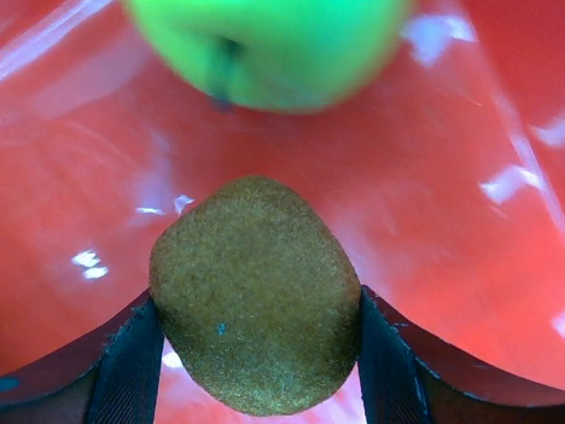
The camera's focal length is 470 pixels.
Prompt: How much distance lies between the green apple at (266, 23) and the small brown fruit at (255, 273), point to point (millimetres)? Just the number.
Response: 69

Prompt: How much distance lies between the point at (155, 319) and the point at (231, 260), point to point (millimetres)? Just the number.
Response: 31

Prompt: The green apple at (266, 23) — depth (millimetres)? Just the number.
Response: 133

